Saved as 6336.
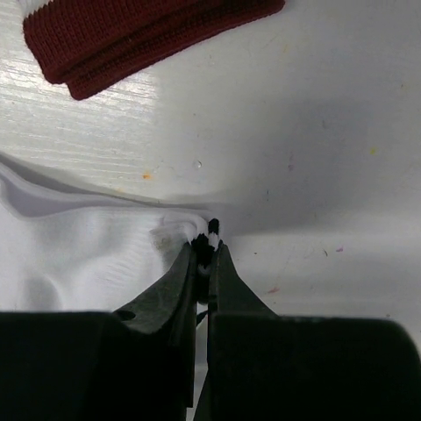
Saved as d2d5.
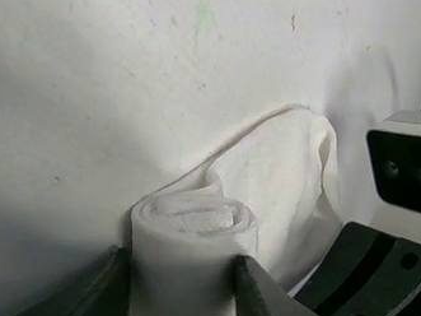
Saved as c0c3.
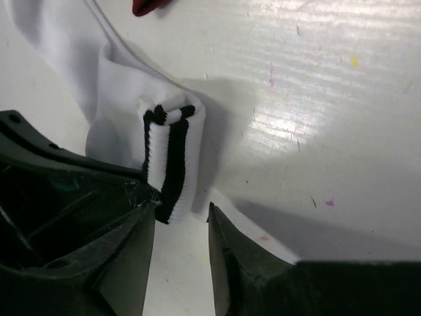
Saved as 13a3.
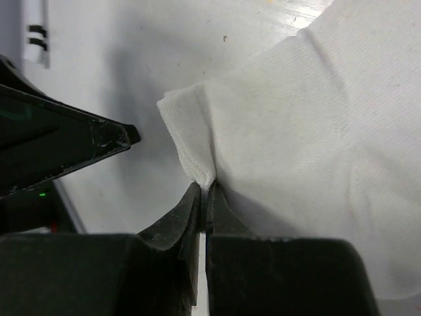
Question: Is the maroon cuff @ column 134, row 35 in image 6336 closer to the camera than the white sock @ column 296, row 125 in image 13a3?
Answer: Yes.

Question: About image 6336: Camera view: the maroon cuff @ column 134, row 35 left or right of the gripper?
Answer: left

